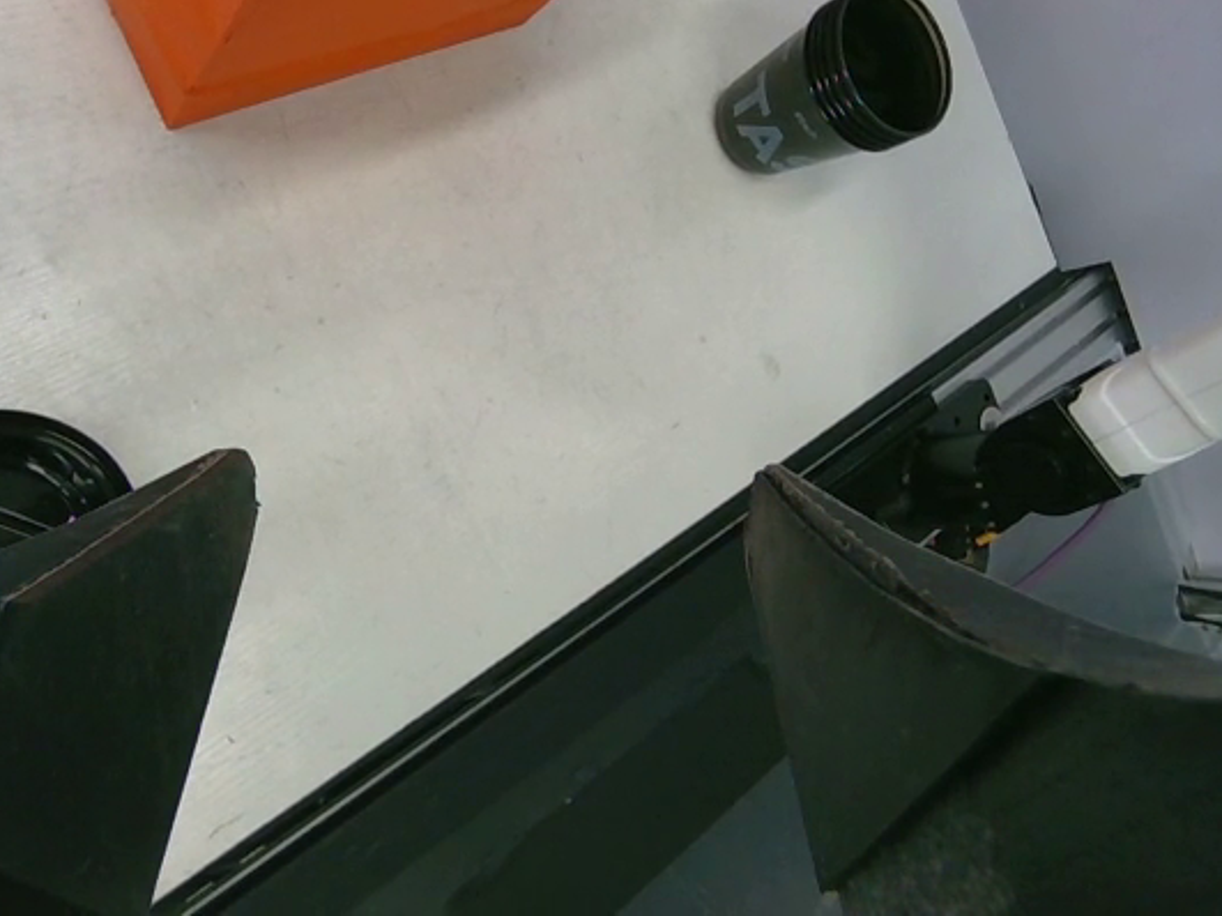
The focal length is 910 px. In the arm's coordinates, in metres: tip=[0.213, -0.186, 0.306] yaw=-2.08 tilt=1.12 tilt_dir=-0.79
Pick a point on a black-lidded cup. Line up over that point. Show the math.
Black-lidded cup: at (820, 111)
Where the gripper would land: (199, 503)
Offset right in the picture ≈ 0.292 m
Offset up in the picture ≈ 0.214 m
Picture right, in the arm's axes = (cos(yaw), sin(yaw)) = (cos(-2.08), sin(-2.08)) = (-0.487, -0.873)
Picture up, in the arm's axes = (-sin(yaw), cos(yaw)) = (0.873, -0.487)
Move = offset right × picture right + offset up × picture up = 0.292 × (-0.487, -0.873) + 0.214 × (0.873, -0.487) = (0.045, -0.359) m
New position = tip + move = (0.213, -0.186) + (0.045, -0.359) = (0.258, -0.545) m
Distance to move = √(0.045² + (-0.359)²) = 0.362 m
Lined up already (within 0.02 m)? 0.362 ≥ 0.02, so no
